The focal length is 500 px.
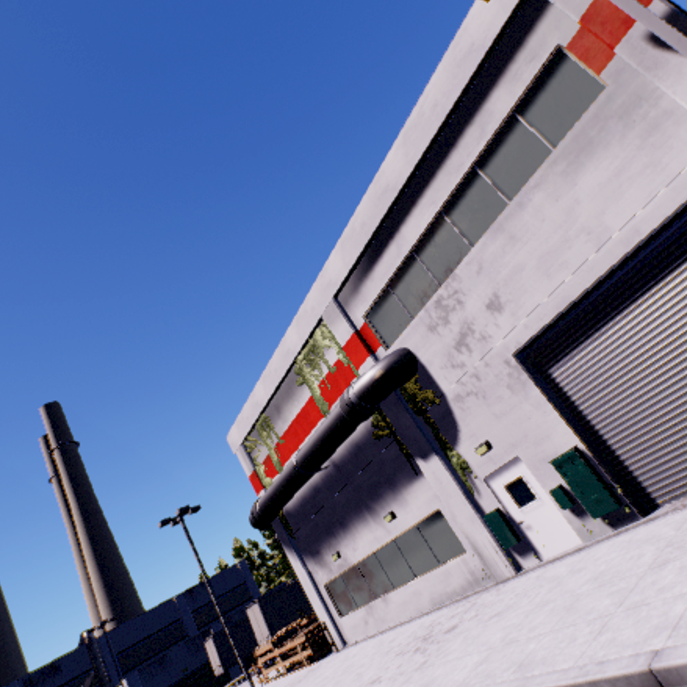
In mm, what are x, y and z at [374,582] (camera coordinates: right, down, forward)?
(1176, 9171, 19233)

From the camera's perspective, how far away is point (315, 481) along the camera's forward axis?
68.1 feet

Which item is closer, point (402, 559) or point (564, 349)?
point (564, 349)

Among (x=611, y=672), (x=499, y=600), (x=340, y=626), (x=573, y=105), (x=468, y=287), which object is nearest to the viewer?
(x=611, y=672)

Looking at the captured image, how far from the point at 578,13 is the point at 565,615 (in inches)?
435

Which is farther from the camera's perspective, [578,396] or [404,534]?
[404,534]

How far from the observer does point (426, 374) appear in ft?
49.4

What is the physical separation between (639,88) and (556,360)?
5914 mm

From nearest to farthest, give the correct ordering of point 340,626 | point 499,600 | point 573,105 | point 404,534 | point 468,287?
point 573,105, point 499,600, point 468,287, point 404,534, point 340,626

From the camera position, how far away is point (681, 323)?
1012 centimetres

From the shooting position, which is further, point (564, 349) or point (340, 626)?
point (340, 626)

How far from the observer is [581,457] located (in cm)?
1173

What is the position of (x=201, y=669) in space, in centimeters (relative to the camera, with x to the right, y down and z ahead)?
(-1307, 2977, 4572)

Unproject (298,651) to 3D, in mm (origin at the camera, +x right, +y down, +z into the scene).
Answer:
(-2112, 14174, 23050)

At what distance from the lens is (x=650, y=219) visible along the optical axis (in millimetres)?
9902

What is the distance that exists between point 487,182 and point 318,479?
43.8 ft

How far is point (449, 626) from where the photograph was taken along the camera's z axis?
1221cm

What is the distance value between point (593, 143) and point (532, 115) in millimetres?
1648

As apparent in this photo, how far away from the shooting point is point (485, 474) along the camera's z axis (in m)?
14.1

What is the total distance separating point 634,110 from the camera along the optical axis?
9.74 meters

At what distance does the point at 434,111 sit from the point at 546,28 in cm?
303

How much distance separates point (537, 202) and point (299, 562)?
60.3ft

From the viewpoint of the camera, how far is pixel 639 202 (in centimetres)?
998
